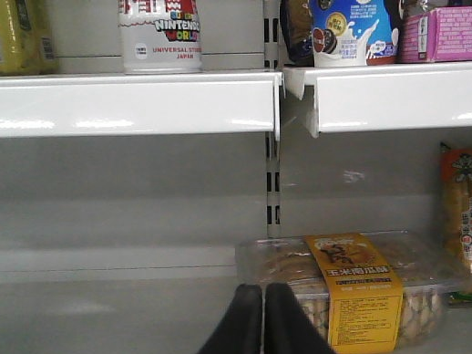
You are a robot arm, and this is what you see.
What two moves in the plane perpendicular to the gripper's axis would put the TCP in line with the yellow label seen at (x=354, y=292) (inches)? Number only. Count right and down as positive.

3.5, 6.4

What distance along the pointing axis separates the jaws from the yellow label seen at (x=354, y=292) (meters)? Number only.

0.271

